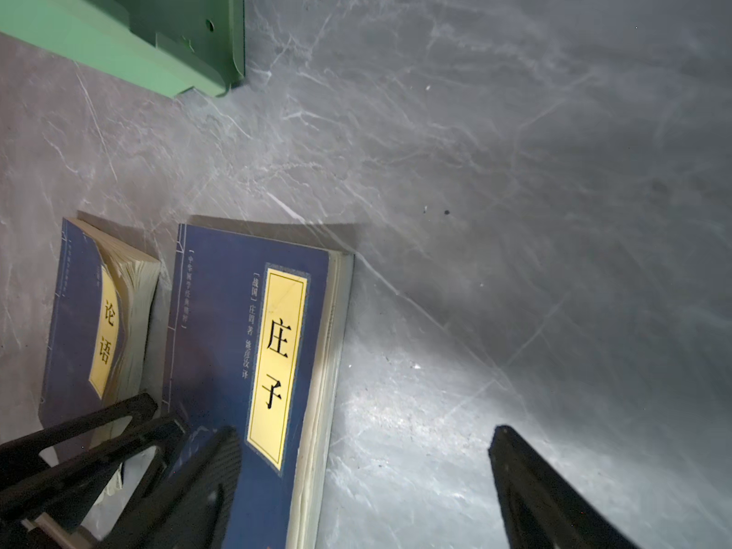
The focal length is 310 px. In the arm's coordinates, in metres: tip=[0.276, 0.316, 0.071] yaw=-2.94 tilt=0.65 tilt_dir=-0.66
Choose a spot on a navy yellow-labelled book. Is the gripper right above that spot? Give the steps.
Navy yellow-labelled book: pixel (260, 302)
Spot straight below the gripper: (421, 384)
Offset right in the image ≈ -0.088 m
Offset up in the image ≈ 0.033 m
Image right, in the arm's axes = (cos(yaw), sin(yaw)) = (cos(-2.94), sin(-2.94)) = (-0.980, -0.200)
Image up, in the arm's axes = (-sin(yaw), cos(yaw)) = (0.200, -0.980)
Move = offset right × image right + offset up × image up = -0.088 × (-0.980, -0.200) + 0.033 × (0.200, -0.980) = (0.093, -0.015) m
Goal = tip + move = (0.276, 0.316) + (0.093, -0.015) = (0.369, 0.301) m
Distance to move = √(0.093² + (-0.015)²) = 0.094 m
Lined up (within 0.02 m)? 0.094 ≥ 0.02, so no
